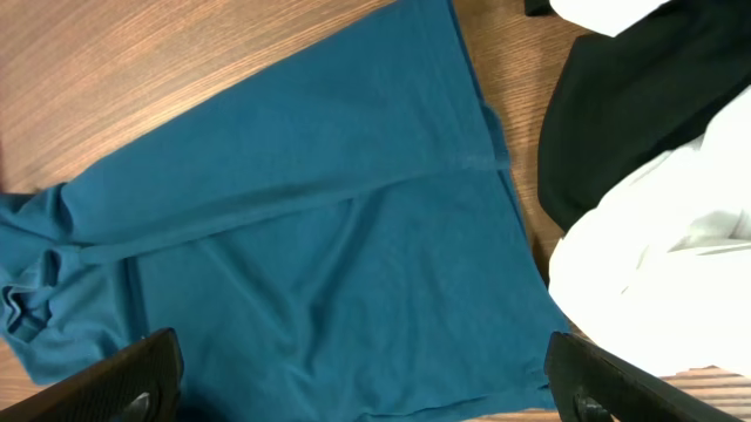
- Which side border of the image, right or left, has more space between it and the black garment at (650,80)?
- left
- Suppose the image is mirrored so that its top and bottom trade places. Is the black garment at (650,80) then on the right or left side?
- right
